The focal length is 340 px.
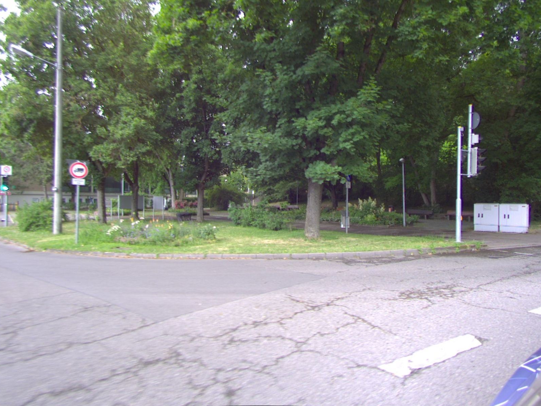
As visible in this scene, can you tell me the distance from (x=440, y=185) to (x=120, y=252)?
112ft

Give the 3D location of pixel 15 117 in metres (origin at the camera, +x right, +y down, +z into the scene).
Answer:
(-14.15, -4.54, 18.17)

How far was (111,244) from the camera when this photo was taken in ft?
39.3

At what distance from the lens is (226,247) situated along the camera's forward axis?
11359 millimetres

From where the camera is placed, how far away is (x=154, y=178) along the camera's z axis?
40.7 metres

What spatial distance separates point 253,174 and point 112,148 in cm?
1398

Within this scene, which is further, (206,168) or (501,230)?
(206,168)

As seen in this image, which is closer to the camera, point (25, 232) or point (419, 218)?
point (25, 232)

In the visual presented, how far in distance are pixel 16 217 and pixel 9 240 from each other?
5.01 m

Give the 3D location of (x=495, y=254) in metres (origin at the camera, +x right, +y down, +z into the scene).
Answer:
(6.50, 1.42, 9.89)

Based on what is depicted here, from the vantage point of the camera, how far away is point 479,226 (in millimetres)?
18386

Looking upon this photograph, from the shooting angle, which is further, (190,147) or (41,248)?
(190,147)

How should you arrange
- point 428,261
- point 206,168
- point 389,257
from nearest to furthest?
point 428,261 < point 389,257 < point 206,168

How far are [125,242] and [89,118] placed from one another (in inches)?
458

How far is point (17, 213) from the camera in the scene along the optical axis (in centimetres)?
1791

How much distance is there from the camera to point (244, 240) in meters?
13.5

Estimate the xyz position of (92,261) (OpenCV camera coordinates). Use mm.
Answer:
(-5028, 1590, 9344)

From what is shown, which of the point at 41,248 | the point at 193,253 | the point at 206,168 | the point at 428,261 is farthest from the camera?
the point at 206,168

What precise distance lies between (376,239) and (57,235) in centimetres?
1422

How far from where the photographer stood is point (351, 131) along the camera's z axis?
10896 millimetres

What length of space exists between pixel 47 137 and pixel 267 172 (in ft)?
65.3

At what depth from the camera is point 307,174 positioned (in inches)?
455

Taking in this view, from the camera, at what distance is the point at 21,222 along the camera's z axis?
1741 cm
